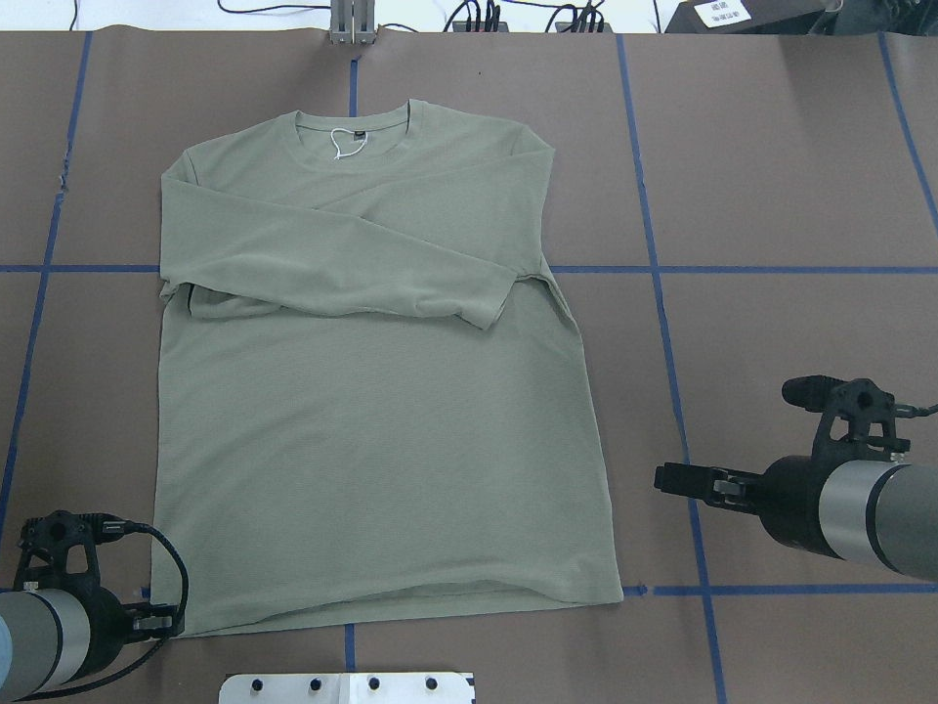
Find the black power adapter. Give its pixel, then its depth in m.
(690, 16), 1.115 m
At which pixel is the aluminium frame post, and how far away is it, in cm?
(352, 21), 99.0 cm
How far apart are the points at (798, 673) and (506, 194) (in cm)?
65.4
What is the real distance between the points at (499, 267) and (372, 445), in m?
0.29
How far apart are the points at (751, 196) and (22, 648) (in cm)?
99.1
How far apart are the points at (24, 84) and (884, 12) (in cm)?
138.4
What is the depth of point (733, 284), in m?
0.90
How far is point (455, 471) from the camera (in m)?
0.80
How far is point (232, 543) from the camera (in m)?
0.77
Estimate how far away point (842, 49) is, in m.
1.03
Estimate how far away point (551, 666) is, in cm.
73.3
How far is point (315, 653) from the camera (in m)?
0.73
